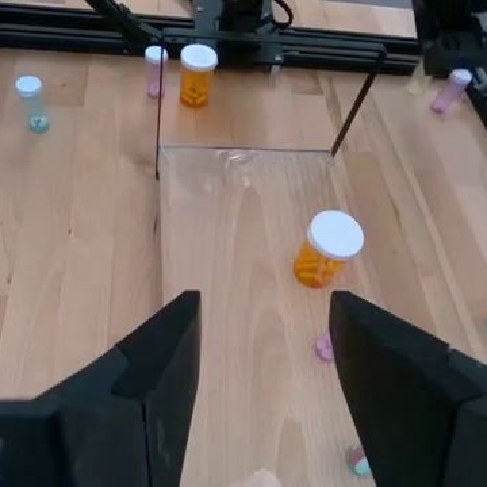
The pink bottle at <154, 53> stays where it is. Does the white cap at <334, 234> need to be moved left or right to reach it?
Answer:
left
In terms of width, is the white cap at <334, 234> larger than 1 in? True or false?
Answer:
True.
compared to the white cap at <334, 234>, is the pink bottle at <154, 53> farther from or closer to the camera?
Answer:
farther
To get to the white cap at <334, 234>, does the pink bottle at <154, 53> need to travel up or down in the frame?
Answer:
down
